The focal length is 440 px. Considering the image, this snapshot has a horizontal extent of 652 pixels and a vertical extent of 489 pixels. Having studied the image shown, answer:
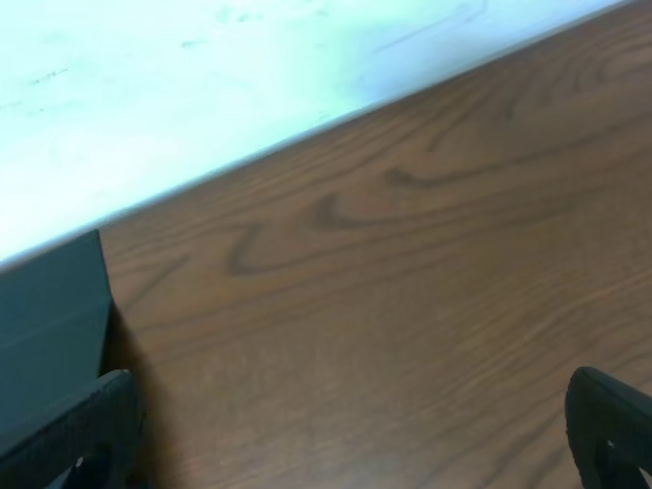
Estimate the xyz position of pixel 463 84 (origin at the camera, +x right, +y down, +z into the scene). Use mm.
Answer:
(130, -150, 407)

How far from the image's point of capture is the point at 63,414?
78 mm

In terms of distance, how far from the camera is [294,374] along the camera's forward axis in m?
0.372

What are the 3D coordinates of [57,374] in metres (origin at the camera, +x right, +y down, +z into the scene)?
(-0.231, 0.112, 0.389)

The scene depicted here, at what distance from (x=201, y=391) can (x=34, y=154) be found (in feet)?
0.799

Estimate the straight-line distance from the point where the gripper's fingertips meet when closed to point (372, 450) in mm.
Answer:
278

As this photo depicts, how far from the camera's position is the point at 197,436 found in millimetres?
377

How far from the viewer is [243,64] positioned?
13.98 inches

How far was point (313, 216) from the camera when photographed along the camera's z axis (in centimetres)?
40.6

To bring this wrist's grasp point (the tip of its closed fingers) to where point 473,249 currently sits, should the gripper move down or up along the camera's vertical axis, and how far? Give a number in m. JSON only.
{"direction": "up", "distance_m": 0.030}

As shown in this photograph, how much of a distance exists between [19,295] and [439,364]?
0.416 meters

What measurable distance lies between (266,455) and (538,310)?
0.246 metres

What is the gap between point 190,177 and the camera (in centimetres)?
44.7

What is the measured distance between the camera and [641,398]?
72 mm

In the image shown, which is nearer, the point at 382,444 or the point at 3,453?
the point at 3,453

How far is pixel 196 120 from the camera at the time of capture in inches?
15.40

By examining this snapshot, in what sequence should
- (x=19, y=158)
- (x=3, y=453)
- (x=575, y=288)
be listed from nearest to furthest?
(x=3, y=453), (x=575, y=288), (x=19, y=158)

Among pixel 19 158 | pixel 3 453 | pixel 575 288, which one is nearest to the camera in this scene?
pixel 3 453

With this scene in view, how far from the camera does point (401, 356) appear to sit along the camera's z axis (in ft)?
1.164

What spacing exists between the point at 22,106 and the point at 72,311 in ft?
0.645

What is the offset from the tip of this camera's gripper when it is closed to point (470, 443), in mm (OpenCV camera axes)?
(104, 115, 231)

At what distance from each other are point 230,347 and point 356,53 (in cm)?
27.8

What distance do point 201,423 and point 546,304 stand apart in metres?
0.301

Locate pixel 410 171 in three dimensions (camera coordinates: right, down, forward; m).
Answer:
(0.077, -0.066, 0.396)

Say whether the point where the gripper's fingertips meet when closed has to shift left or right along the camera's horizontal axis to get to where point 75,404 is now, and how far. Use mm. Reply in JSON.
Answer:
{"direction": "left", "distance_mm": 49}

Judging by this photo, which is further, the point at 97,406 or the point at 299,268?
the point at 299,268

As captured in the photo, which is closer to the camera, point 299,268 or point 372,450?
point 372,450
